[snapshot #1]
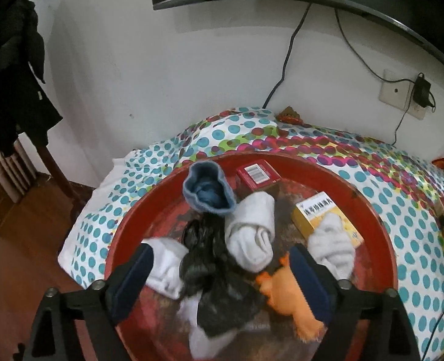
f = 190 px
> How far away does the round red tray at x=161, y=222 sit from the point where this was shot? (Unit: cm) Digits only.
24.2
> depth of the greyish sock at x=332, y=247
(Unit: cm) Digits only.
13.9
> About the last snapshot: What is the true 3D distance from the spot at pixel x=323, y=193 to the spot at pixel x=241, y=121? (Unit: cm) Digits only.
24.0
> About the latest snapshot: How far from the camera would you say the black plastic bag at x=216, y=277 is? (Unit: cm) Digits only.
14.1
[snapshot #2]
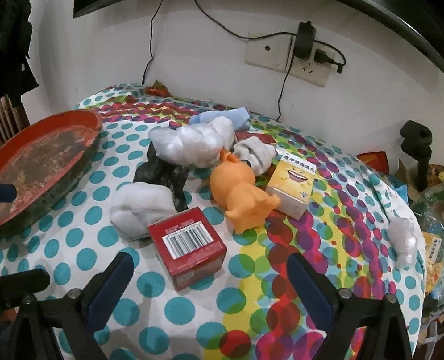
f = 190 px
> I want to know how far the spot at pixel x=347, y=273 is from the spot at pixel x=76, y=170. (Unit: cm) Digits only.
35.1
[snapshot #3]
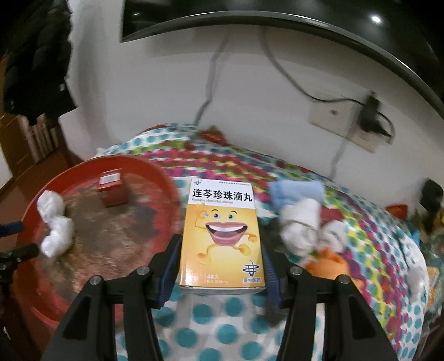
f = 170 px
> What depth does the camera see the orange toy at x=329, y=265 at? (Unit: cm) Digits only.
15.4
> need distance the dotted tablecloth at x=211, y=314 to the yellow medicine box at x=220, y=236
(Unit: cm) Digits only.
11.4
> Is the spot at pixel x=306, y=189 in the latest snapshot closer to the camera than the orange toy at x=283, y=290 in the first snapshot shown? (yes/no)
no
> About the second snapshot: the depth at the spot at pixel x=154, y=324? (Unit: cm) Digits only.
11.0
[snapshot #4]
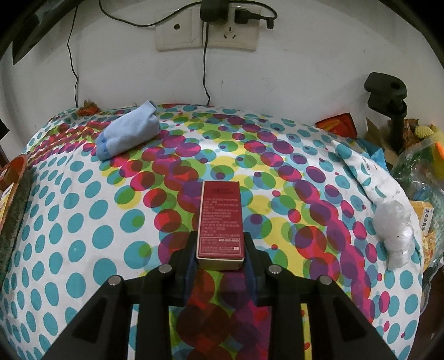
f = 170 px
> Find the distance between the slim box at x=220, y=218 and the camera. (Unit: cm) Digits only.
10.9
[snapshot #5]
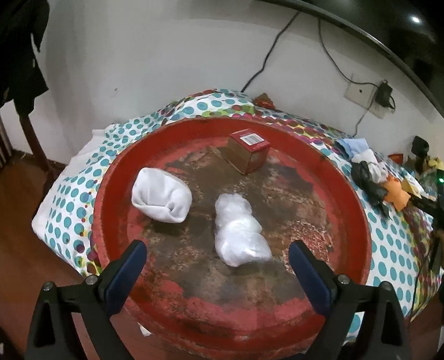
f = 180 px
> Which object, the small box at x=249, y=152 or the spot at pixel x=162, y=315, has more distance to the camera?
small box at x=249, y=152
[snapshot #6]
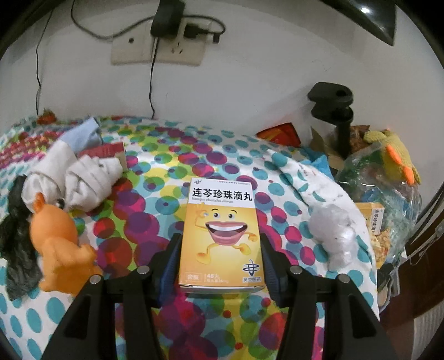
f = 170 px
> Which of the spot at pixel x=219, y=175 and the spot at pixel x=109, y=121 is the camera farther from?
spot at pixel x=109, y=121
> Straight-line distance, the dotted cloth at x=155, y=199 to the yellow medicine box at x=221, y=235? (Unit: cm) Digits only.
9.2
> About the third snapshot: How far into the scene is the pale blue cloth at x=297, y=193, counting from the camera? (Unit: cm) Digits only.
26.3
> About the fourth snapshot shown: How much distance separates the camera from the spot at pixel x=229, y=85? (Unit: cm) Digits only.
25.4
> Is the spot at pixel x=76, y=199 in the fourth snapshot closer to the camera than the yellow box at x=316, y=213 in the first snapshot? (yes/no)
yes
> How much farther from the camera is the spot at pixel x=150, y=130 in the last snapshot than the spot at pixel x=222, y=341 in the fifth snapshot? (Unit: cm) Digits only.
16.2
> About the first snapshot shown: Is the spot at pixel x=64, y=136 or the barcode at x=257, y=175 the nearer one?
barcode at x=257, y=175
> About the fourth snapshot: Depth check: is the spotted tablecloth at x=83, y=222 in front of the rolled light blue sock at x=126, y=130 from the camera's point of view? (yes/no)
yes
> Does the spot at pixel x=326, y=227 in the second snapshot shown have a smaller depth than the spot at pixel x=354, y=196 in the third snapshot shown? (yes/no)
yes
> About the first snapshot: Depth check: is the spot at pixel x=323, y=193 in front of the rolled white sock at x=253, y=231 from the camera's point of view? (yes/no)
no
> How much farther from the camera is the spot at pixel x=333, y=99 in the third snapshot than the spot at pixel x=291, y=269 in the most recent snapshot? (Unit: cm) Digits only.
17.4
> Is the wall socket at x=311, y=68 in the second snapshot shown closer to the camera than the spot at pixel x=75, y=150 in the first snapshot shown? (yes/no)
yes
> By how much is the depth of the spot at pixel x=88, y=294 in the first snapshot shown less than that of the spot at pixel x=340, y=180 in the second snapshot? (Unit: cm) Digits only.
22.8
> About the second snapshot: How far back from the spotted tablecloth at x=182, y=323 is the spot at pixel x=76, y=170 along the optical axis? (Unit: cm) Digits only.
7.6
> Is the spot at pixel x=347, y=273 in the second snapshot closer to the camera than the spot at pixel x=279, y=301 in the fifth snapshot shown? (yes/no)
no
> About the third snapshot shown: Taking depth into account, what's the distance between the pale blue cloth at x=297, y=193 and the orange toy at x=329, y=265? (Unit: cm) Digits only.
13.6
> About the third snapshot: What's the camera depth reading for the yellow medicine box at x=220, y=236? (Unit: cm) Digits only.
11.1
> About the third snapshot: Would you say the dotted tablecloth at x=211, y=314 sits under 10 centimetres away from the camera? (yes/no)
no
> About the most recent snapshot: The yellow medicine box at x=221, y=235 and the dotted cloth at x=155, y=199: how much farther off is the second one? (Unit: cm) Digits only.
5.9
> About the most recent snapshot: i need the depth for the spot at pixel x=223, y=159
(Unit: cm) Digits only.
24.4
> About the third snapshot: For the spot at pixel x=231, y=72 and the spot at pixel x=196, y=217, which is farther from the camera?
spot at pixel x=231, y=72
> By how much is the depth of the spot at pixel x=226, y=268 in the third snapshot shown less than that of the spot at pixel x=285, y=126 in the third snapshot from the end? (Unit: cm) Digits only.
15.7
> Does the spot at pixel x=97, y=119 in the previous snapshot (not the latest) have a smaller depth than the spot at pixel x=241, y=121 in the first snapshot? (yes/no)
no
